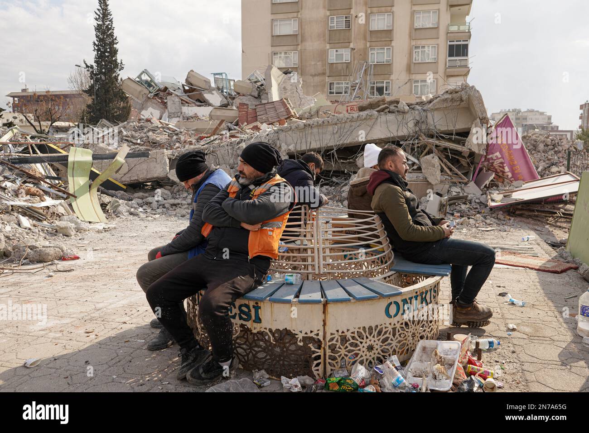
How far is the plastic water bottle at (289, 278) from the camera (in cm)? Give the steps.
Endpoints: (271, 278), (302, 279)
Real size ~ 23.3 cm
Size in pixels = sqrt((302 - 271)**2 + (279 - 278)**2) = 31 px
Focal length ~ 420 px
Depth = focal length * real size / size in pixels = 420 * 23.3 / 31 = 315.7 cm
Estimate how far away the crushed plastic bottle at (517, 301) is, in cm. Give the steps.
Endpoints: (506, 296), (525, 305)
Real size ~ 21.5 cm
Size in pixels = sqrt((525 - 506)**2 + (305 - 296)**2) = 21 px
Depth = focal length * real size / size in pixels = 420 * 21.5 / 21 = 430.0 cm
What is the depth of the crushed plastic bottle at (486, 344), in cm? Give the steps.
Endpoints: (475, 344), (500, 343)
Real size ~ 20.0 cm
Size in pixels = sqrt((500 - 475)**2 + (344 - 343)**2) = 25 px
Depth = focal length * real size / size in pixels = 420 * 20.0 / 25 = 336.0 cm
